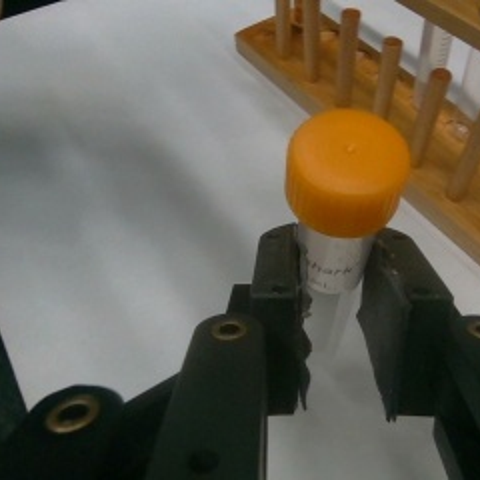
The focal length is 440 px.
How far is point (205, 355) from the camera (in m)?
0.06
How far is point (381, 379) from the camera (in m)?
0.09
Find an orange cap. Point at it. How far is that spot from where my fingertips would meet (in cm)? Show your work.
Where the fingertips would meet: pixel (323, 264), depth ≈ 11.2 cm
Orange cap: pixel (347, 151), depth ≈ 5.9 cm
Ahead = object depth - fingertip depth = 5.9 - 11.2 = -5.3 cm
Right of the fingertips ≈ -0.1 cm
Down from the fingertips ≈ -1.8 cm
Total distance = √(ahead² + right² + down²) = √((-5.3)² + (-0.1)² + (-1.8)²) = 5.6 cm
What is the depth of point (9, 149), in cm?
27.5
